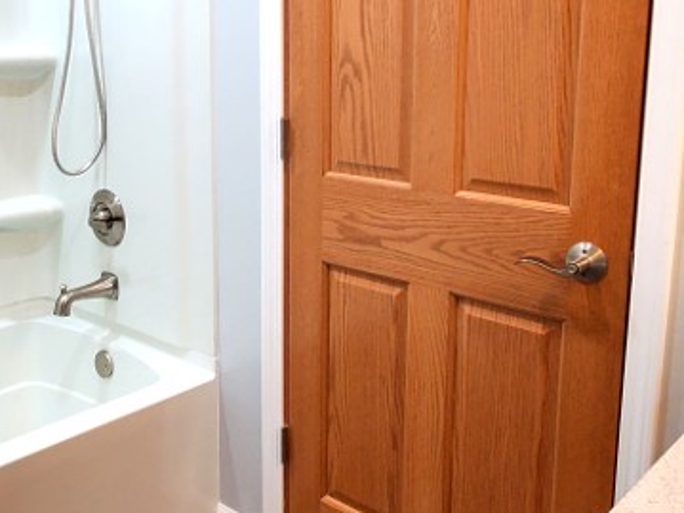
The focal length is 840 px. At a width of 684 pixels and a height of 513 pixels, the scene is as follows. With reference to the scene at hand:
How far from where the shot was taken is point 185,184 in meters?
2.10

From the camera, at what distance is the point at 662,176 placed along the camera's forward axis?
1.37 meters

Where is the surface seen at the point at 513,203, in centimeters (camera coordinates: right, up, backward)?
(30, 10, -155)

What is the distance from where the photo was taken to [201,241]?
2094mm

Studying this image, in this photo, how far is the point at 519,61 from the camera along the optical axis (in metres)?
1.50

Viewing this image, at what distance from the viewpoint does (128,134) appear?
2.20 metres

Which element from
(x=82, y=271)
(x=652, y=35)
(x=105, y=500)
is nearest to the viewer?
(x=652, y=35)

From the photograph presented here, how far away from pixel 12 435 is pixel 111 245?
0.64 m

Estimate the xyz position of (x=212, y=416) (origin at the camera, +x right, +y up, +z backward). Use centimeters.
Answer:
(-35, -41, -216)

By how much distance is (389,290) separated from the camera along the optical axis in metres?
1.78

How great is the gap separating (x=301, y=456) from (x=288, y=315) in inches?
13.6

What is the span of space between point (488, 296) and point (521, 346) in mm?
106

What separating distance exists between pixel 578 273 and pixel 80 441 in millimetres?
1101

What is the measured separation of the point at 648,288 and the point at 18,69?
1.80 m

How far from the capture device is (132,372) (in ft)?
7.36

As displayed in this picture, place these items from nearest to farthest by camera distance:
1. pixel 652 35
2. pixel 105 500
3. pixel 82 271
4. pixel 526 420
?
pixel 652 35
pixel 526 420
pixel 105 500
pixel 82 271

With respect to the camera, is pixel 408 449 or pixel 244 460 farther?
pixel 244 460

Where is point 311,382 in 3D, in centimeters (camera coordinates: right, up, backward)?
(-8, -29, -196)

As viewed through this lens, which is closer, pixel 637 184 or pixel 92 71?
pixel 637 184

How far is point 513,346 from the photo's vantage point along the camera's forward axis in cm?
160

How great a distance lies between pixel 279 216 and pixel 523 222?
595 mm

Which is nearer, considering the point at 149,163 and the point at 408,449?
the point at 408,449

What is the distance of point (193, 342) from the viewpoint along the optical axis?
2180 millimetres
